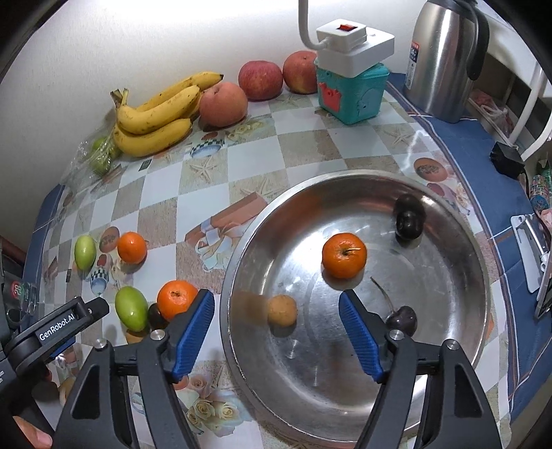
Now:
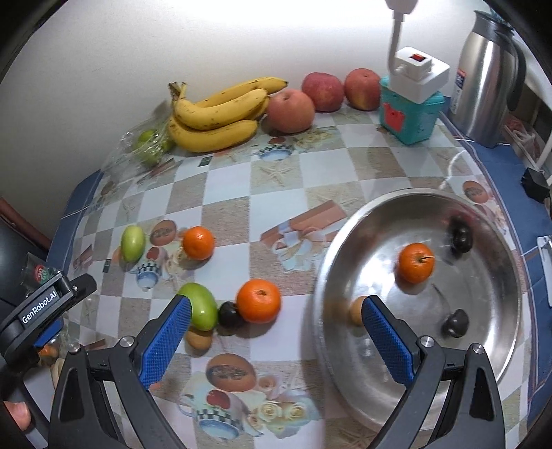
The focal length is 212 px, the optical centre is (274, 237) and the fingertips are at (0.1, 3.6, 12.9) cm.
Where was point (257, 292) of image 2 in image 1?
[171, 293]
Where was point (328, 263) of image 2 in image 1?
[235, 260]
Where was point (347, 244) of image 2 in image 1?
[258, 239]
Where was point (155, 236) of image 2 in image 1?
[103, 243]
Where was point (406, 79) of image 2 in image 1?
[334, 53]
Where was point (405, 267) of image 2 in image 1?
[327, 261]
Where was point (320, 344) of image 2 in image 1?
[229, 346]
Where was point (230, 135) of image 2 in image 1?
[165, 136]
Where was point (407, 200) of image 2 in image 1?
[335, 184]
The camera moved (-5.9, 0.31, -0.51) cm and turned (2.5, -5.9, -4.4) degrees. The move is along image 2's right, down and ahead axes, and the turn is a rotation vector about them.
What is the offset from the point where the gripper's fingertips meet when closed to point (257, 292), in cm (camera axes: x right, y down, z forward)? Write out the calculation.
Match in image 1: (171, 293)
Lens distortion: too large to triangulate
Estimated depth: about 16.9 cm
Right of the camera: about -1.5 cm
Down from the camera: about 4.5 cm
From the fingertips = (right, down, depth) - fingertips = (-1.5, 4.5, 16.9) - (0.1, 3.6, 12.9) = (-1.6, 0.9, 4.0) cm
Between the fingers? no
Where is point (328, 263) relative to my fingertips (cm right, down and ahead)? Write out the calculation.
Match in image 1: (235, 260)
Lens distortion: small
With the camera's turn undone = (235, 260) rotated by (-2.5, 5.9, 4.4) degrees = (255, 267)
Shift in x = 255 - 328 = -73 px
Pixels from centre = 255 - 274 = -19 px
Depth = (focal length * move right - pixels from centre * move ahead) / shift = (212 * (-5.9) - (-19) * (-0.51)) / (-73) = (-1250.8 - 9.69) / (-73) = -1260.49 / (-73) = 17.3 cm
Right of the camera = (x - centre x) * depth / focal length = (328 - 274) * 17.3 / 212 = 4.4 cm
Down from the camera = (y - centre y) * depth / focal length = (263 - 237) * 17.3 / 212 = 2.1 cm
From the fingertips = (right, down, depth) - fingertips = (4.4, 2.1, 17.3) - (0.1, 3.6, 12.9) = (4.3, -1.5, 4.4) cm
Between the fingers? no
